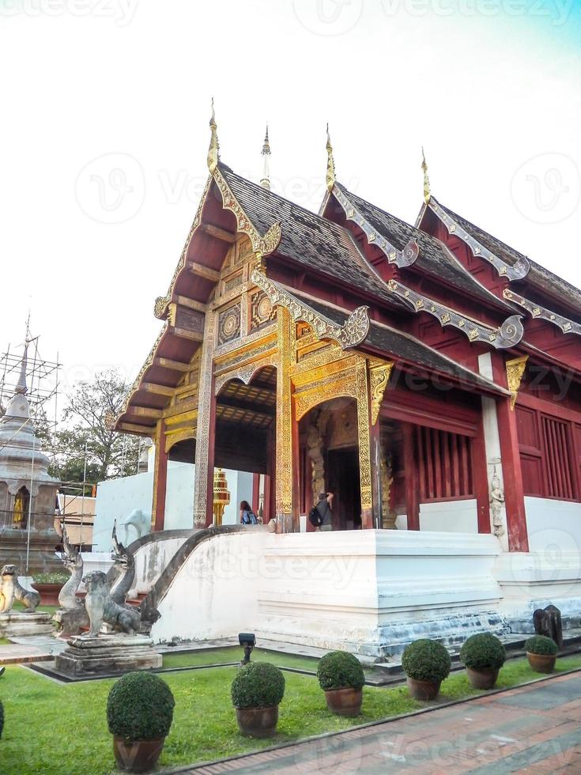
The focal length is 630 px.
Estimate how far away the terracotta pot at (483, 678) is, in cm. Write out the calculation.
Opposite edges: (467, 673), (499, 673)
True size ~ 28.5 cm
Size in the image = 499 - 467 = 32 px
Distance from the camera = focal length * true size / size in the image = 630 * 28.5 / 32 = 561.1 cm
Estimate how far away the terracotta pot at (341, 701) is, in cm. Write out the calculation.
Opposite edges: (325, 702), (362, 702)
True size ~ 27.1 cm
Size in the image = 362 - 325 = 37 px
Distance from the camera = focal length * true size / size in the image = 630 * 27.1 / 37 = 461.4 cm
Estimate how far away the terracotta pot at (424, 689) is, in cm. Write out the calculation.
Opposite edges: (406, 683), (440, 686)
True size ~ 28.0 cm
Size in the image = sqrt((440 - 406)**2 + (686 - 683)**2) = 34 px
Distance from the camera = focal length * true size / size in the image = 630 * 28.0 / 34 = 518.8 cm
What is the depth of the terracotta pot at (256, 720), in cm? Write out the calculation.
Opposite edges: (236, 718), (278, 718)
True size ~ 28.0 cm
Size in the image = 278 - 236 = 42 px
Distance from the camera = focal length * true size / size in the image = 630 * 28.0 / 42 = 420.0 cm
